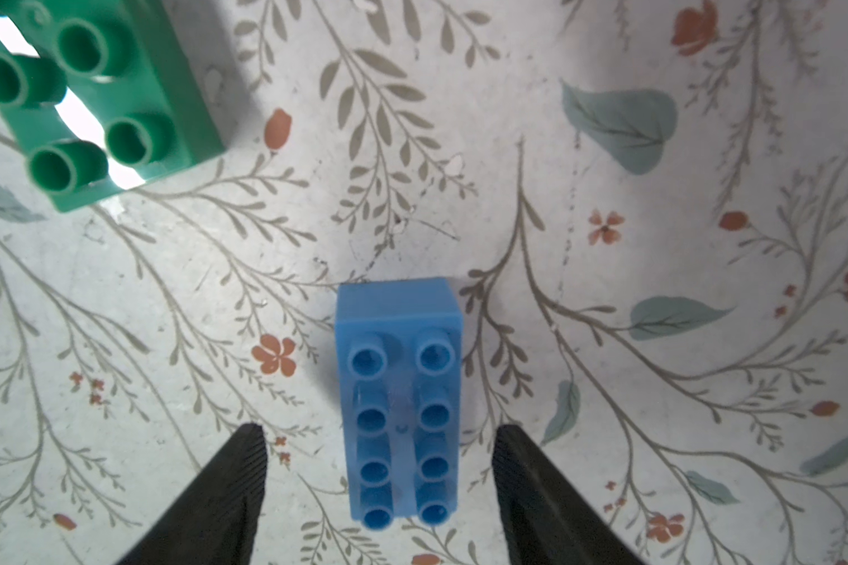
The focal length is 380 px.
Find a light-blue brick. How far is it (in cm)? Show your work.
Pixel: (397, 399)
Endpoints: (395, 281), (413, 516)
Span in the image = sqrt((413 - 395)^2 + (516 - 281)^2) = 236 px
Real span ≈ 6.3 cm
Depth = focal length * real span / span in the image = 380 * 6.3 / 236 = 10.1 cm
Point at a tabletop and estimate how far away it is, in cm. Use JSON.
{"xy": [601, 22], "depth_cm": 9.1}
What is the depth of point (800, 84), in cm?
9.8
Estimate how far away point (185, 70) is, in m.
0.086
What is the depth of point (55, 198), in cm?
7.8
